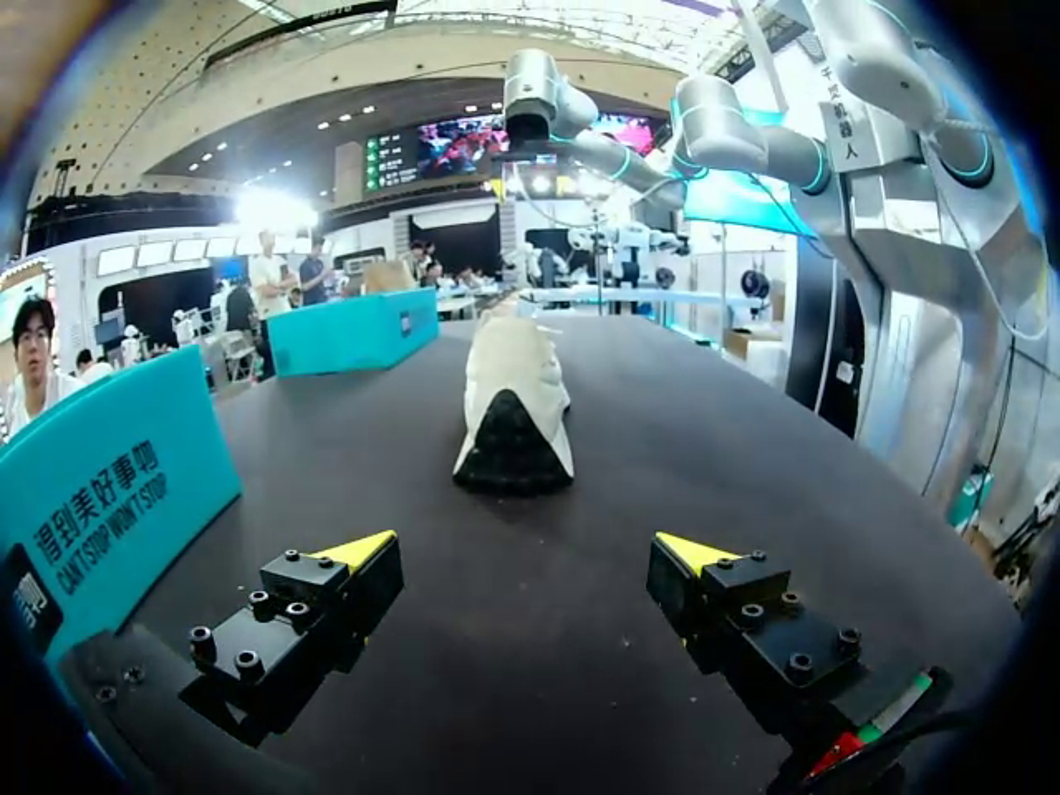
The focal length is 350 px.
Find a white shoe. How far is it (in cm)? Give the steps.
Position in the image: (517, 448)
Edges: (511, 491), (531, 320)
Span in the image = √((531 − 511)² + (491 − 320)²) = 172 px
True span ≈ 12.2 cm
Depth = focal length × true span / span in the image = 350 × 12.2 / 172 = 24.8 cm
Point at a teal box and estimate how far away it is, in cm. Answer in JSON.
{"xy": [370, 332], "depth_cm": 59.7}
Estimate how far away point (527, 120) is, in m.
0.408
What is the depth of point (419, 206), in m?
5.547
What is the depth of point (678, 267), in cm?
472.9
